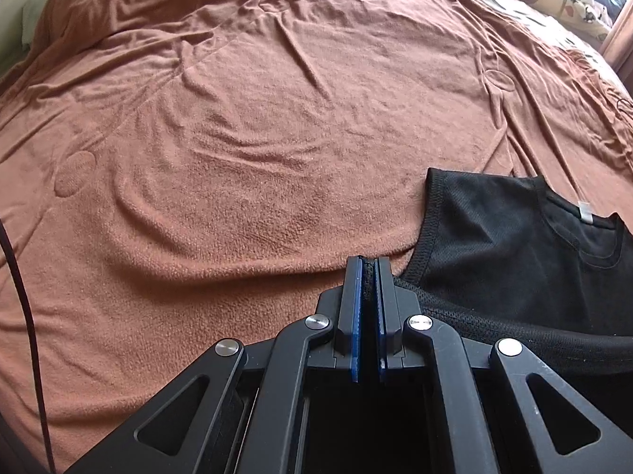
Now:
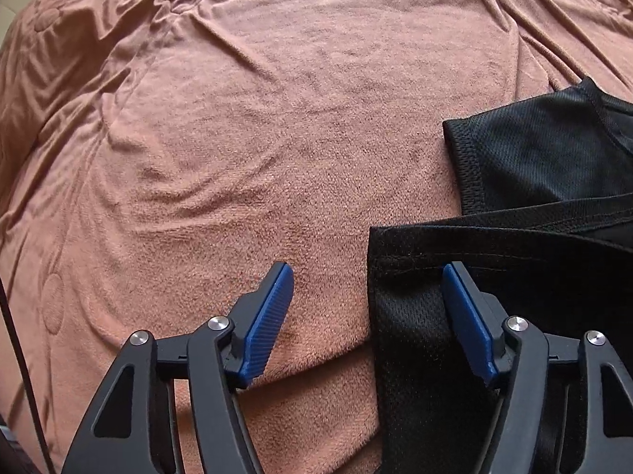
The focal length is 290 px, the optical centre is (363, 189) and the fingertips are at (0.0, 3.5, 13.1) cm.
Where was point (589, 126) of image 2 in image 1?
[528, 205]
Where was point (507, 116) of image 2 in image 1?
[471, 178]
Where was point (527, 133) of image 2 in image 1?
[479, 193]
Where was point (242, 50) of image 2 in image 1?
[310, 67]
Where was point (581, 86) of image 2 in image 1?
[533, 179]
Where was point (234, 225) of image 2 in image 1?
[278, 175]
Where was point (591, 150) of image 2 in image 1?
[523, 220]
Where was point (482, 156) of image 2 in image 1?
[445, 193]
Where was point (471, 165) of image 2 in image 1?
[437, 196]
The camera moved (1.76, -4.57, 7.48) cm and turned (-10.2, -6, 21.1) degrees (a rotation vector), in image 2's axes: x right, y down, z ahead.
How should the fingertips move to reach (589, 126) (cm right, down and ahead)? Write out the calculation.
Match in image 1: (528, 205)
Lens distortion: too large to triangulate
Depth by eye ≈ 14.8 cm
Right of the camera ≈ 15.2 cm
Down from the camera ≈ -4.2 cm
Offset = (right, down, depth) − fingertips = (15.2, -4.2, 14.8) − (0.0, 3.5, 13.1) = (15.2, -7.7, 1.7) cm
Between the fingers? no
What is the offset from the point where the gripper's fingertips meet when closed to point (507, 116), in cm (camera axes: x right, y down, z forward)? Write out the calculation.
Match in image 1: (471, 178)
Lens distortion: too large to triangulate
Depth by eye ≈ 15.0 cm
Right of the camera ≈ 8.4 cm
Down from the camera ≈ -4.3 cm
Offset = (right, down, depth) − fingertips = (8.4, -4.3, 15.0) − (0.0, 3.5, 13.1) = (8.4, -7.8, 1.9) cm
Between the fingers? no
